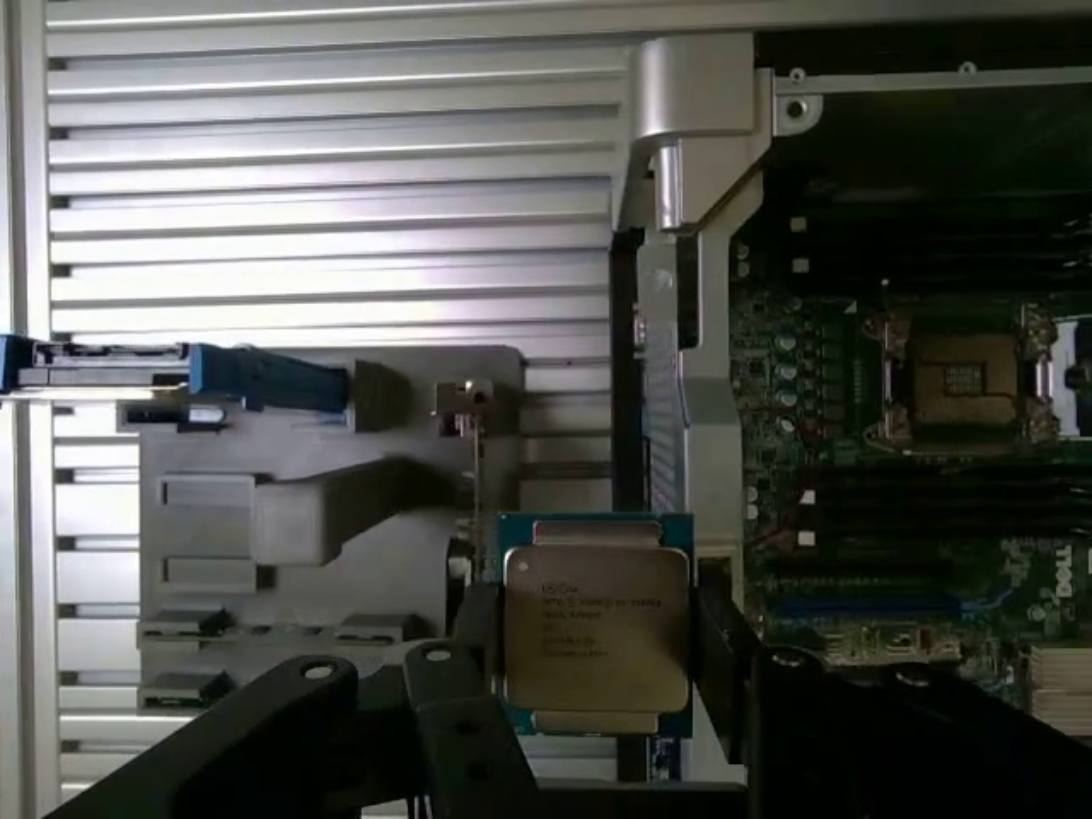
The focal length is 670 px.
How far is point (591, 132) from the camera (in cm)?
36.6
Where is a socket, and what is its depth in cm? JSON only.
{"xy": [966, 379], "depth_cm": 34.0}
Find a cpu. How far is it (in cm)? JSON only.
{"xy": [596, 623], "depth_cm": 13.8}
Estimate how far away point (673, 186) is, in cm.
20.8
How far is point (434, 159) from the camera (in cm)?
37.2
